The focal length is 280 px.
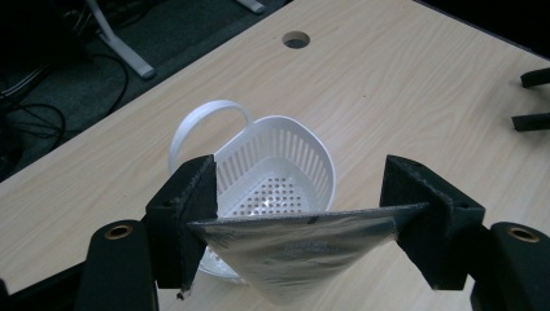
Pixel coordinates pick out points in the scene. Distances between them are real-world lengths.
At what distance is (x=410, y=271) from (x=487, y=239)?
0.909ft

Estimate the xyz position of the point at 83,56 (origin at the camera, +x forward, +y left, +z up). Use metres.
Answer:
(1.408, 0.965, 0.502)

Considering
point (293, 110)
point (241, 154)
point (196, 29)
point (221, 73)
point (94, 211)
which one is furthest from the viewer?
point (196, 29)

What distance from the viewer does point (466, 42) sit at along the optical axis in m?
0.50

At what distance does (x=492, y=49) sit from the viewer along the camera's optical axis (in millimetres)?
488

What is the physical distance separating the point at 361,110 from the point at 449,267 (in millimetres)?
369

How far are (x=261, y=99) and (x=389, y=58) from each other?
0.23m

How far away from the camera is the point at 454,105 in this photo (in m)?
0.42

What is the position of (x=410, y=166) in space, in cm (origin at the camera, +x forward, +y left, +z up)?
(9.2, -4.5, -0.4)

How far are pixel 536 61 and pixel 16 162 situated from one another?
1.65 m

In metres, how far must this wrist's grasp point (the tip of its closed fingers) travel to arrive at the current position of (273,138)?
0.20

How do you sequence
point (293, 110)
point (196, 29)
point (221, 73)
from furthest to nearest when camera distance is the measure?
point (196, 29) → point (221, 73) → point (293, 110)

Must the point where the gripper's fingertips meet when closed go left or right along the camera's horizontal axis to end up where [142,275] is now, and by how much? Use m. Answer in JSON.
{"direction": "left", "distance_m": 0.035}

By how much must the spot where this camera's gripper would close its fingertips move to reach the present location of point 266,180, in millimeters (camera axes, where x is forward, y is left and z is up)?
(241, 20, -24)

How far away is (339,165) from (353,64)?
197 millimetres

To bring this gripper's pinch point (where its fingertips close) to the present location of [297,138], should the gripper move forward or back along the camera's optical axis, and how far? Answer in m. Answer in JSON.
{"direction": "forward", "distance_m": 0.182}

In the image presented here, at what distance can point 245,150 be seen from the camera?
0.975ft

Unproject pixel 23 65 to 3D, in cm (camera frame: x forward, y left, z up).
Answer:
(139.1, 124.9, 45.0)

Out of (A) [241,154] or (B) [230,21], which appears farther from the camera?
(B) [230,21]

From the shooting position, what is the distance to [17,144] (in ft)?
3.70

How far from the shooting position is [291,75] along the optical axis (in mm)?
454

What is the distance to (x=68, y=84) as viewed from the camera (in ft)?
4.50

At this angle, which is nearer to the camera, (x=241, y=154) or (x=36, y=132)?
(x=241, y=154)

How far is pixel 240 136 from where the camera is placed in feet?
0.90

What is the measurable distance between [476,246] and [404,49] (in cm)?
49.6

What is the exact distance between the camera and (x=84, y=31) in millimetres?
1568

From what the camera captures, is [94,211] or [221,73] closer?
[94,211]
